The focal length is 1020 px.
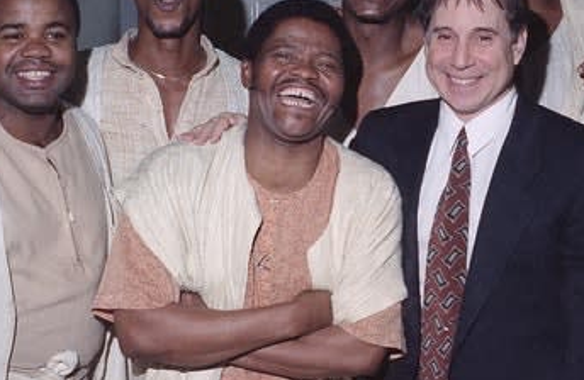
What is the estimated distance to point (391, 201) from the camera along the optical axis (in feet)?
7.70

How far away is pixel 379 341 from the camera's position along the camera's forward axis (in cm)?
228

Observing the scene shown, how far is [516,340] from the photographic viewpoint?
2315mm

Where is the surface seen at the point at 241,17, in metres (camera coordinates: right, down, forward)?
(-0.22, -0.77, 4.63)

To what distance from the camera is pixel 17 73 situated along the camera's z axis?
8.55 ft

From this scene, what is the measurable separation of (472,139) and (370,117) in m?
0.32

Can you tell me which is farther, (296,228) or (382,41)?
(382,41)

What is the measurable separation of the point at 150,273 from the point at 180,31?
1.09m

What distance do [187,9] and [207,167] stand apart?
942 mm

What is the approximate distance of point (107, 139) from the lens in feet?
9.99

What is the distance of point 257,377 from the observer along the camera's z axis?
232 cm

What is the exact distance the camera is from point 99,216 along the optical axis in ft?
8.99

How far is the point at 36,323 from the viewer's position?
2571mm

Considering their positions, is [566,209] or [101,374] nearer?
[566,209]

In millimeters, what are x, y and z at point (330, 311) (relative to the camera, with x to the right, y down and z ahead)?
(86, 274, 2311)

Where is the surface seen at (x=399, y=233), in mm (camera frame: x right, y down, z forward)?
(247, 99, 2338)

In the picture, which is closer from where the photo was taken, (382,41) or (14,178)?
(14,178)

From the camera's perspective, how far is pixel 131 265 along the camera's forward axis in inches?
89.6

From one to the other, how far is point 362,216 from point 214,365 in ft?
1.52

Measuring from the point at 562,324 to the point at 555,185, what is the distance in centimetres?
33

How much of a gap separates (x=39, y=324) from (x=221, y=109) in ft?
2.99
